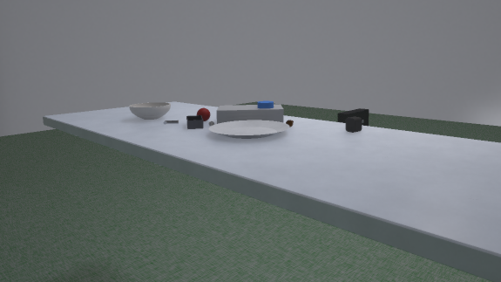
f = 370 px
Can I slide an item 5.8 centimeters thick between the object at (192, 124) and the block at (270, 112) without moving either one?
No.
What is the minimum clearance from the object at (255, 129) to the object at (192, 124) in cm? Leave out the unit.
4.5
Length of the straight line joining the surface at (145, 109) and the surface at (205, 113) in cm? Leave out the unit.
17.8
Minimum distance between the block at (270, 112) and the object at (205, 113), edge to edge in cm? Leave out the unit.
2.6
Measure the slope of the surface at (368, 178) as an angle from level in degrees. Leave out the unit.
0
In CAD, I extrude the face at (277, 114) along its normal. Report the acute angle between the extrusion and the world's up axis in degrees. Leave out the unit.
90
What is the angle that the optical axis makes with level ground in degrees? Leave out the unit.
13
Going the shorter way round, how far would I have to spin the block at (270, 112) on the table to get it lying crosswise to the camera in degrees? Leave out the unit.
0
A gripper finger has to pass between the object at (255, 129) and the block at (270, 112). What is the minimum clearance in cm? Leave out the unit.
0.8
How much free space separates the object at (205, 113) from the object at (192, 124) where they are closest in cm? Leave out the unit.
1.1
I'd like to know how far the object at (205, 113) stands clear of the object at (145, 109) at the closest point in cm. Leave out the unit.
10.7
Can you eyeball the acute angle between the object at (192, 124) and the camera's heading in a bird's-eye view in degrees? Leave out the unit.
11
